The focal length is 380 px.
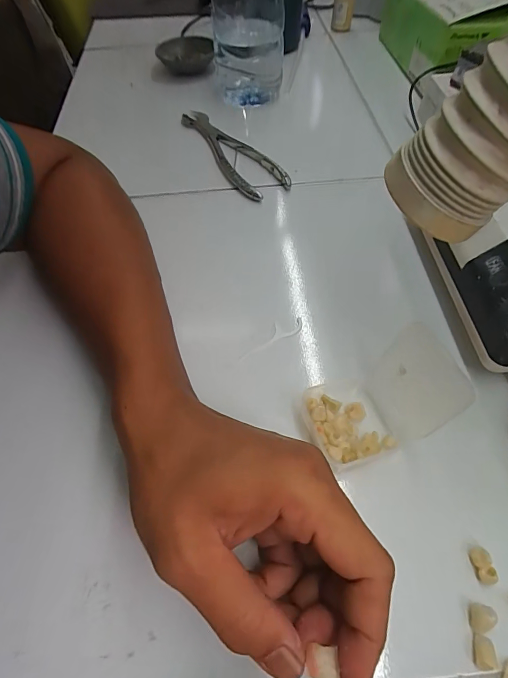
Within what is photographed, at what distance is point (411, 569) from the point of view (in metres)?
0.204

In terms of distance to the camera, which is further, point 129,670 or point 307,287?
point 307,287

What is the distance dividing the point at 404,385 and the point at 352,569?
0.389 feet

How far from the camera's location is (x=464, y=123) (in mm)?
170

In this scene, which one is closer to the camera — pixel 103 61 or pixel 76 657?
pixel 76 657

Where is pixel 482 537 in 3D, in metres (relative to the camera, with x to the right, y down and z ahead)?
(0.131, 0.113, 0.213)

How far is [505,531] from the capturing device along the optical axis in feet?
0.704

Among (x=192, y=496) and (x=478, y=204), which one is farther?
(x=478, y=204)

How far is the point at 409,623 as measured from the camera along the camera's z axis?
7.58 inches

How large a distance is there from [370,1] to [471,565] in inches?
31.22

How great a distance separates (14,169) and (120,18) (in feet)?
2.214

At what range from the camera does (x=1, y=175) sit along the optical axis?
0.846 feet

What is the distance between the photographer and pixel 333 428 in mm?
245

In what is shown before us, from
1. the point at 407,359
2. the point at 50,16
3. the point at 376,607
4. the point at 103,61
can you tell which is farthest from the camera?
the point at 50,16

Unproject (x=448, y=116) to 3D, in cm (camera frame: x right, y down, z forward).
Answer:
(9.0, -10.2, 17.4)

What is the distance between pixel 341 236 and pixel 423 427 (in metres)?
0.245

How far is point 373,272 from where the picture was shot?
0.409 m

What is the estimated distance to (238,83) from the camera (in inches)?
19.91

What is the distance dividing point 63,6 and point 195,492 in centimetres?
116.3

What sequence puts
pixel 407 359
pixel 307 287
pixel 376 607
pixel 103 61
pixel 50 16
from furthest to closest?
pixel 50 16, pixel 103 61, pixel 307 287, pixel 407 359, pixel 376 607

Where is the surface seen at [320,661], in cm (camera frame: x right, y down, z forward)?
(2.8, 13.5, 15.5)

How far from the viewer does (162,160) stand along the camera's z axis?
0.717 meters

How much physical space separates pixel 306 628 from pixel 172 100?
25.39 inches
